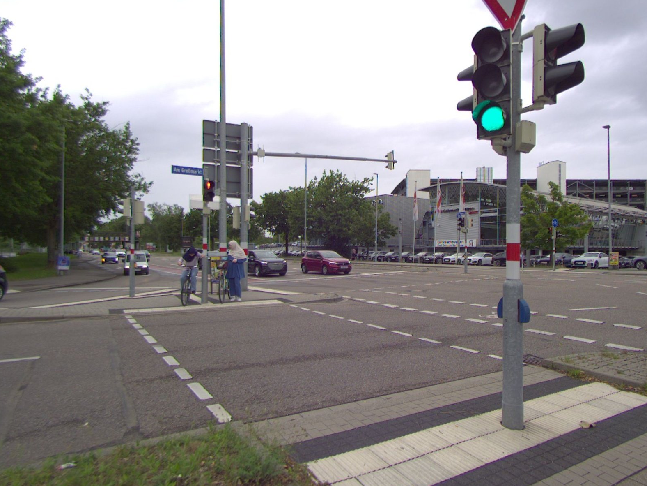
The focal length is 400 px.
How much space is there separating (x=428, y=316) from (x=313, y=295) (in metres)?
3.87

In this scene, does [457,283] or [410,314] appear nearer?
[410,314]

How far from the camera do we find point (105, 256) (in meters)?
54.4

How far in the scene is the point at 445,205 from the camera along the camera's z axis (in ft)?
209

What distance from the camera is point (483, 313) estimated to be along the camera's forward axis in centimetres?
890

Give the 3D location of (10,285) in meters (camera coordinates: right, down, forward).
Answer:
(-10.17, 1.34, 13.61)

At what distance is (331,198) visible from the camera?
57.7m

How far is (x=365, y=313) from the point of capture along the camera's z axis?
28.9ft

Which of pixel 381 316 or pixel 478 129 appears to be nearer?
pixel 478 129

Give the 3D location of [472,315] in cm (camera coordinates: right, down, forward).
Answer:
(324, 153, 865)

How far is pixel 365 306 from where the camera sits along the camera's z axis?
32.8ft

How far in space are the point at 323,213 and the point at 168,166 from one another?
1760 inches

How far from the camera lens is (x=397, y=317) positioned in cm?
835

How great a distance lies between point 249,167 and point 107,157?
19454 mm

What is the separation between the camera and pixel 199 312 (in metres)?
8.95

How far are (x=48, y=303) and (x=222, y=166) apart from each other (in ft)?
24.8

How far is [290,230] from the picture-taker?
2644 inches

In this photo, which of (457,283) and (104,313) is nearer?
(104,313)

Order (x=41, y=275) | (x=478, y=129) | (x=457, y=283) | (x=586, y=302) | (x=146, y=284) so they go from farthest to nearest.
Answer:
(x=41, y=275)
(x=146, y=284)
(x=457, y=283)
(x=586, y=302)
(x=478, y=129)

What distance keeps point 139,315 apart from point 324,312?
3.85 meters

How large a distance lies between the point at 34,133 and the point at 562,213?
1399 inches

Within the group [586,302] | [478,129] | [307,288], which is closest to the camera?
[478,129]

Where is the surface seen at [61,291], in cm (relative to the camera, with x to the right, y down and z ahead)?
(-945, 168, 1504)
